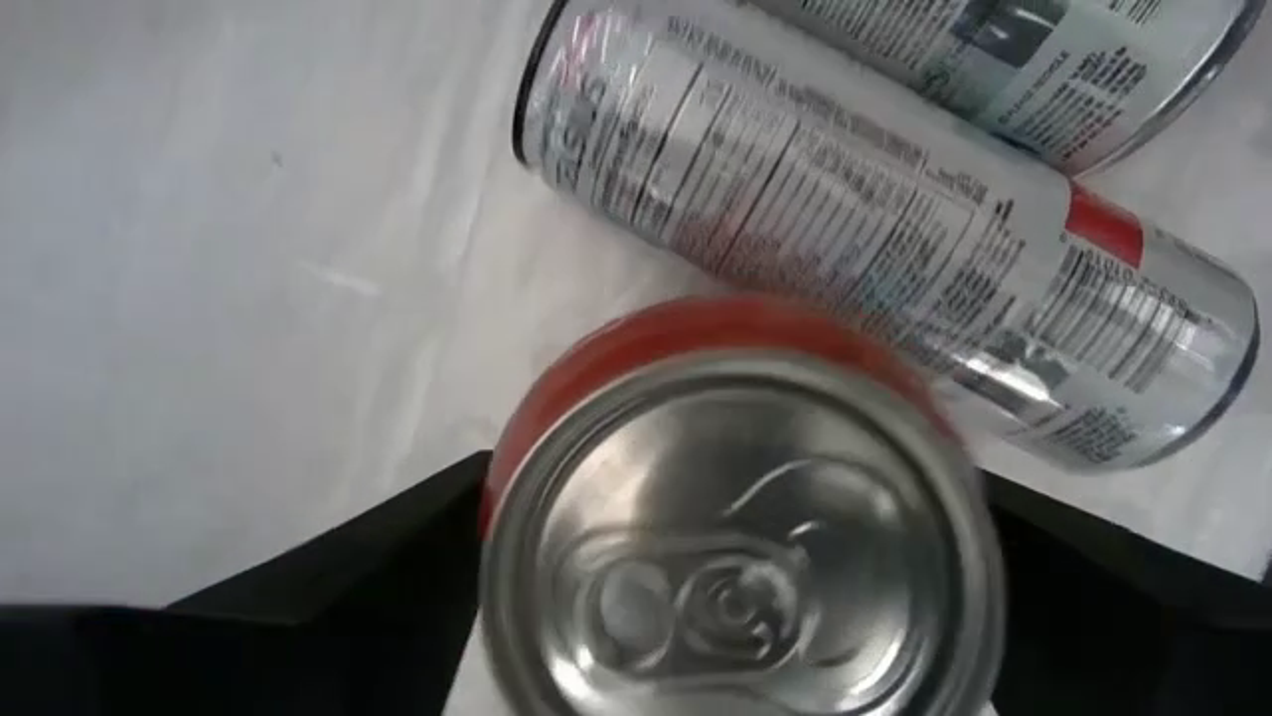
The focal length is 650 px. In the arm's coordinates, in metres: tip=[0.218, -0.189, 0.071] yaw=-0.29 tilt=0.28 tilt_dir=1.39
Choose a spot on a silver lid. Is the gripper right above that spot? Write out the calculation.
Silver lid: pixel (736, 547)
Spot straight below the gripper: (701, 477)
Gap right in the picture ≈ 0.002 m
Gap up in the picture ≈ 0.002 m
Picture right, in the arm's axes = (cos(yaw), sin(yaw)) = (cos(-0.29), sin(-0.29)) = (0.958, -0.286)
Picture up, in the arm's axes = (-sin(yaw), cos(yaw)) = (0.286, 0.958)
Move = gap right × picture right + gap up × picture up = 0.002 × (0.958, -0.286) + 0.002 × (0.286, 0.958) = (0.002, 0.001) m
New position = tip + move = (0.218, -0.189) + (0.002, 0.001) = (0.220, -0.188) m
Length of the move = √(0.002² + 0.001²) = 0.002 m
Lined up (within 0.02 m)? 0.002 < 0.02, so yes
